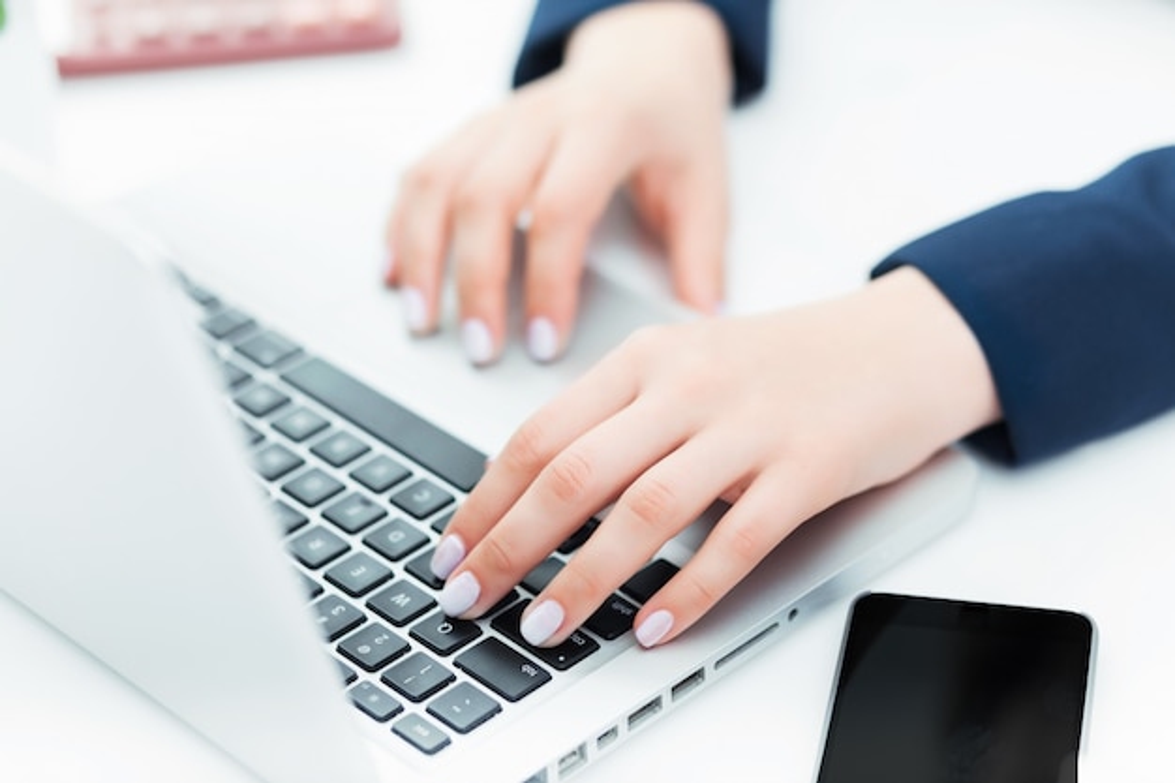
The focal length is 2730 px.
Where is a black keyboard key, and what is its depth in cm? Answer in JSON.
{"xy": [389, 423], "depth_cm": 92.8}
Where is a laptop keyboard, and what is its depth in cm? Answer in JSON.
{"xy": [387, 541], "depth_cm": 87.4}
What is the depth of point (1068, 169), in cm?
108.9
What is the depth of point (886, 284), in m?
0.947
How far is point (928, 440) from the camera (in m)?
0.901
